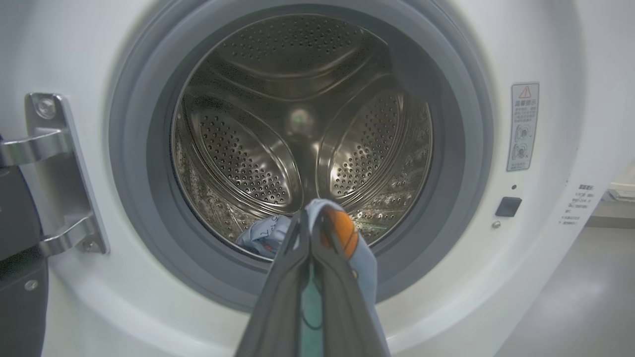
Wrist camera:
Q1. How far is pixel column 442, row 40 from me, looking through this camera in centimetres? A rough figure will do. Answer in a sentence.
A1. The z-distance from the camera to pixel column 442, row 40 is 17 centimeters.

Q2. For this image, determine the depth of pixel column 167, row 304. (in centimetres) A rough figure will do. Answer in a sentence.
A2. The estimated depth of pixel column 167, row 304 from the camera is 24 centimeters.

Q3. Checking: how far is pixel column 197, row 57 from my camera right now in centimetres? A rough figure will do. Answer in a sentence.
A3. Measured from the camera, pixel column 197, row 57 is 17 centimeters away.

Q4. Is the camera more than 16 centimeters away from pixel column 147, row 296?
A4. yes

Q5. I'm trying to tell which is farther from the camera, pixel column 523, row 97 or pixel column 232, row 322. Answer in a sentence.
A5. Of pixel column 523, row 97 and pixel column 232, row 322, the one sitting further away is pixel column 232, row 322.

